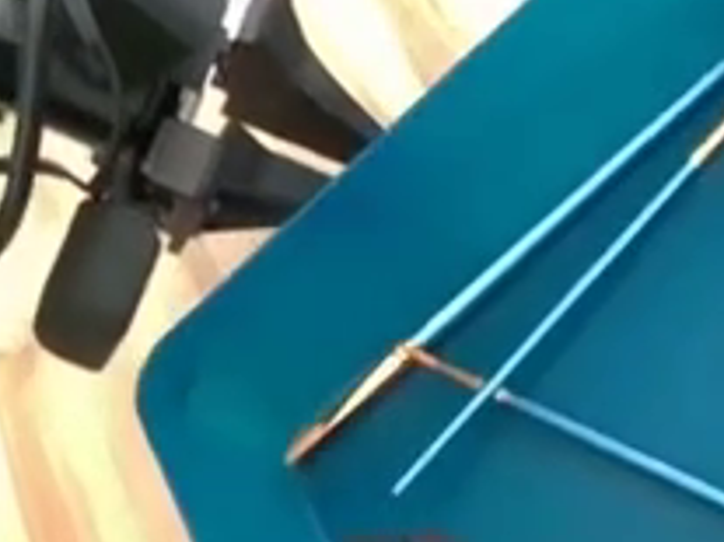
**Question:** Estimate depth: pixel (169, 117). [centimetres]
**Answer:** About 35.9 cm

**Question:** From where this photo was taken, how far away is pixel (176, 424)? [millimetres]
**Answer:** About 346 mm

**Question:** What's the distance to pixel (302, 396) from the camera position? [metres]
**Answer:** About 0.371 m

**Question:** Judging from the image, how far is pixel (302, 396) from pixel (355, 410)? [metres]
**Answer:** About 0.018 m

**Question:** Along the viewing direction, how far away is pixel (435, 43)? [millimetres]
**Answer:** About 439 mm

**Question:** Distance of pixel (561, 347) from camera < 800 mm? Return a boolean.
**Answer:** True

